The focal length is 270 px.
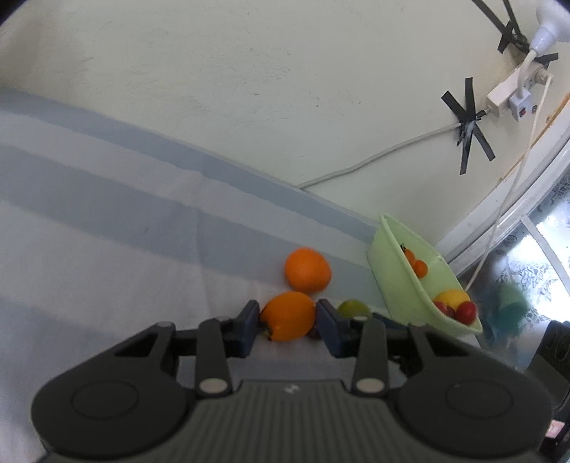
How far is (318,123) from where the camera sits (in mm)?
306

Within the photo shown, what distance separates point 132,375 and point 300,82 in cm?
30.4

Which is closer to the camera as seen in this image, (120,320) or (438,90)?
(120,320)

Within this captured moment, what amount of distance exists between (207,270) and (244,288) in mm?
27

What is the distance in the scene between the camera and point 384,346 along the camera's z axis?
78 millimetres

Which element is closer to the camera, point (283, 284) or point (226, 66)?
point (283, 284)

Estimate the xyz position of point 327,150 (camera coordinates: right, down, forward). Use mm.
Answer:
(47, -127, 340)

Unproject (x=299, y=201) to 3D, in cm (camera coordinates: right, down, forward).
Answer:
(1.0, -5.6, 33.8)

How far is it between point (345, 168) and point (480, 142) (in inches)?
11.02

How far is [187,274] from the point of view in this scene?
156 mm

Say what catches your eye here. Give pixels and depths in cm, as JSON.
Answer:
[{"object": "round orange", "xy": [307, 270], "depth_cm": 19.2}, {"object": "orange tomato", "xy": [289, 315], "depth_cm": 14.6}]

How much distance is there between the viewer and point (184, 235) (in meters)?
0.176

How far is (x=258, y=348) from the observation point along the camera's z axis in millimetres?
149

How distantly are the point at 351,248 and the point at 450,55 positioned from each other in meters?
0.311

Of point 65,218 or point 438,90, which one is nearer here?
point 65,218

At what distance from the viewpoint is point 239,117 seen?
27.7cm

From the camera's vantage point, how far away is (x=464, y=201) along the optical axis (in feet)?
1.624

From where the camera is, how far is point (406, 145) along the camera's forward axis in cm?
35.8
